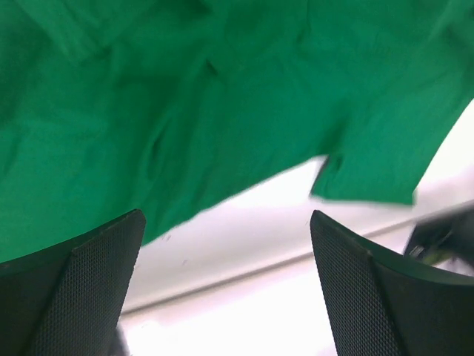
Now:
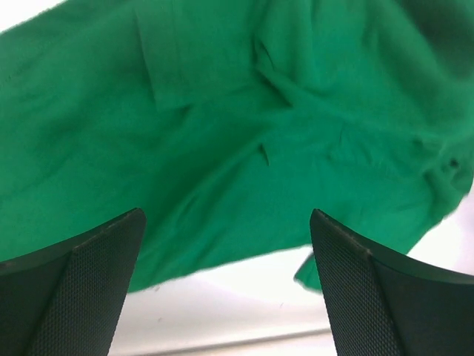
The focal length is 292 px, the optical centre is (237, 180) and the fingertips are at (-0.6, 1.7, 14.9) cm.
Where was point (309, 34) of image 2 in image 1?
out of view
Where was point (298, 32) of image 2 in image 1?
out of view
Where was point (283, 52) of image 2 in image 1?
out of view
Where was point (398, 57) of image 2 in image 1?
out of view
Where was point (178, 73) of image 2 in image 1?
[71, 14]
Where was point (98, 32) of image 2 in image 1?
out of view
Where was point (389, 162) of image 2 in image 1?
[385, 34]
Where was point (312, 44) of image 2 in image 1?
out of view
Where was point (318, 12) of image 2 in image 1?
out of view
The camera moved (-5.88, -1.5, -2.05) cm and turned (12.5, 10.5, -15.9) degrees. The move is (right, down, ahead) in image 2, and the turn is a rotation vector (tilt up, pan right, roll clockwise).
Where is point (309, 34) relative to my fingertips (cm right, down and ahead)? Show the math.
Match in image 1: out of view, so can't triangulate
Estimated depth ≈ 20.3 cm
Right of the camera ≈ 5.1 cm
Down from the camera ≈ -10.3 cm
Offset = (right, down, depth) - fingertips = (5.1, -10.3, 20.3) - (-0.6, 1.7, 14.9) = (5.7, -12.0, 5.4) cm
Would the fingertips close on that exact spot? no
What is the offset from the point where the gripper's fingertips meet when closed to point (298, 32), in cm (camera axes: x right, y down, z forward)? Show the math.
Match in image 1: out of view, so can't triangulate
Estimated depth ≈ 20.0 cm
Right of the camera ≈ 4.3 cm
Down from the camera ≈ -10.3 cm
Offset = (right, down, depth) - fingertips = (4.3, -10.3, 20.0) - (-0.6, 1.7, 14.9) = (4.9, -12.0, 5.1) cm
Would the fingertips close on that exact spot? no
